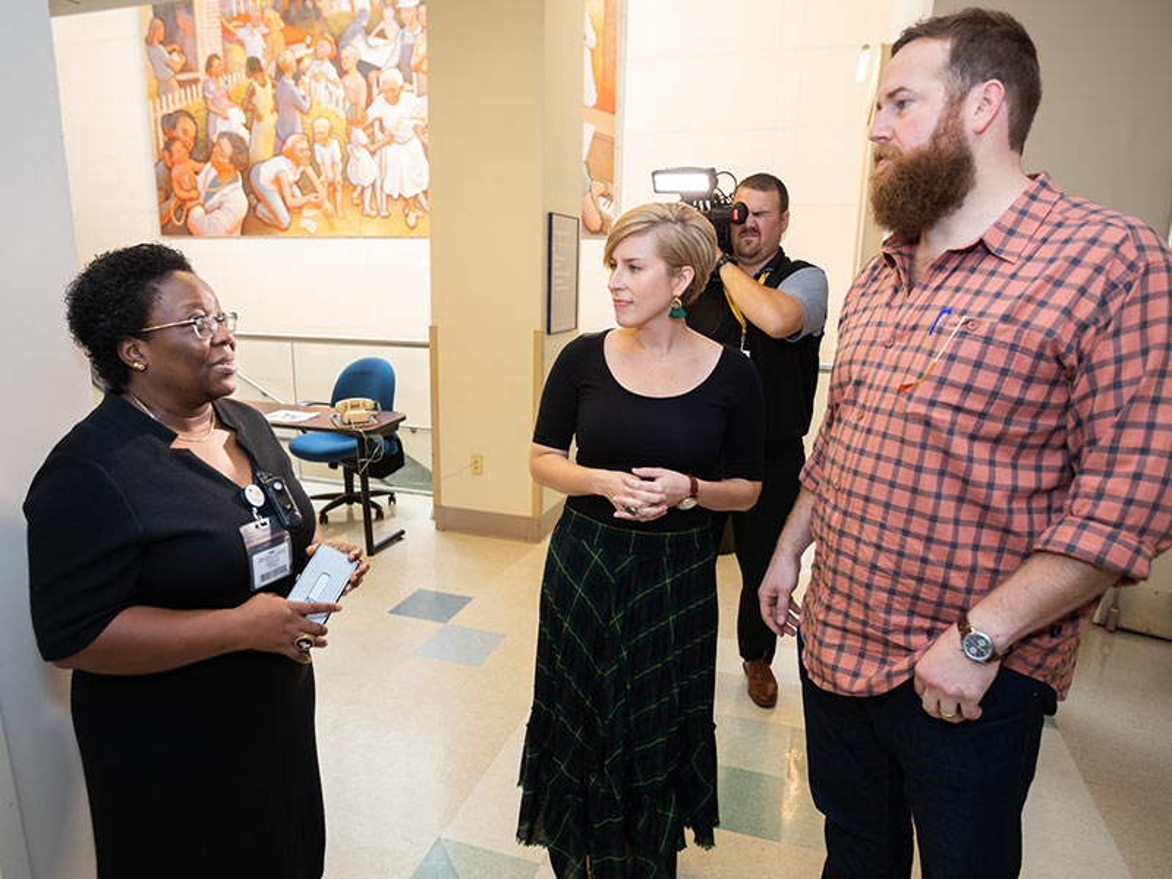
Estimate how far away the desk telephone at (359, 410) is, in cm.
421.1
